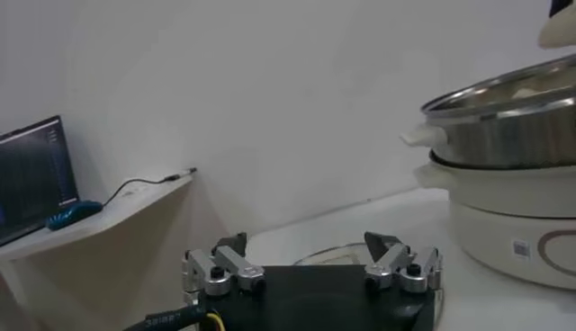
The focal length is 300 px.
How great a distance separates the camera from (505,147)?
298mm

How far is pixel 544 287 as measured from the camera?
1.086ft

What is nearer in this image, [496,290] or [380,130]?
[496,290]

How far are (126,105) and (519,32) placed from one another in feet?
3.098

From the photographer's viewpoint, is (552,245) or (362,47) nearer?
(552,245)

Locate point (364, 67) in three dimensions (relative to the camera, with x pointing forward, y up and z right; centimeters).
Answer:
(68.1, 23.2, 17.1)

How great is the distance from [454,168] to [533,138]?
0.092 m

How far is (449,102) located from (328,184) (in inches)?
13.74

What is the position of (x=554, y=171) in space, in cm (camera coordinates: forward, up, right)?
(27.1, -0.3, 24.4)

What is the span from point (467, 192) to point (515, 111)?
11.7cm

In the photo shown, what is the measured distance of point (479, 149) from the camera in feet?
1.062

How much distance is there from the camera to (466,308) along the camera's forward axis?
1.121 ft

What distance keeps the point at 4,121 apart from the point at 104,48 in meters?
0.376

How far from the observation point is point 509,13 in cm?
63.0

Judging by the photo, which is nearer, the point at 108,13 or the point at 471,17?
the point at 471,17

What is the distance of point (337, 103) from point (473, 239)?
427mm

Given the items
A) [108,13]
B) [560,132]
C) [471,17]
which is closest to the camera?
[560,132]

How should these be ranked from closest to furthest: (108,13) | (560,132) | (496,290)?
1. (560,132)
2. (496,290)
3. (108,13)

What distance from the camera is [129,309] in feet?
2.965

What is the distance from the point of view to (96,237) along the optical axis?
2.820 feet

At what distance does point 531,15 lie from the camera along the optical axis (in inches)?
24.71

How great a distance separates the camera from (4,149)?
785mm

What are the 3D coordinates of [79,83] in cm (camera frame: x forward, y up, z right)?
(76.5, 22.2, -55.2)
